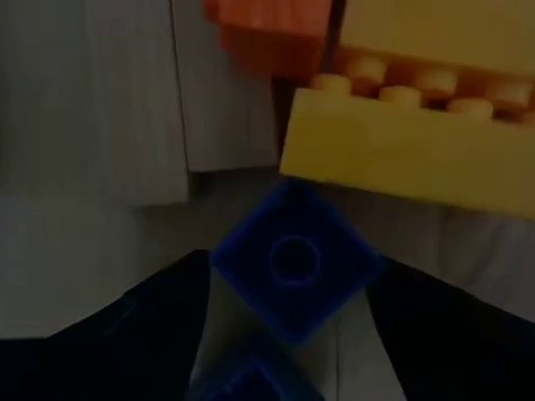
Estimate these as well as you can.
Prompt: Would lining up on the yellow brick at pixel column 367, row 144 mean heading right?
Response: yep

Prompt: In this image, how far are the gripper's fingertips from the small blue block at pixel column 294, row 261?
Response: 19 mm

